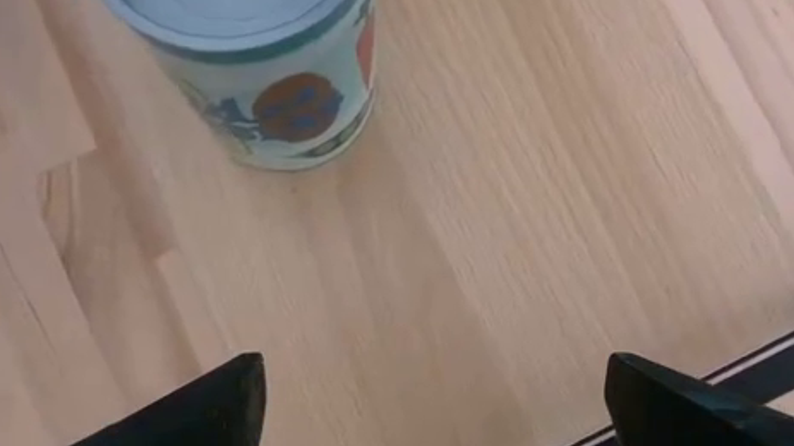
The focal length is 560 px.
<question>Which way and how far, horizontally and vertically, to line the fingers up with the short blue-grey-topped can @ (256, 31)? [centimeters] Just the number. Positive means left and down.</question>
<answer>+3.8, -6.3</answer>
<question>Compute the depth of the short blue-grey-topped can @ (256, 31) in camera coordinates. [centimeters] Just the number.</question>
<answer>11.3</answer>
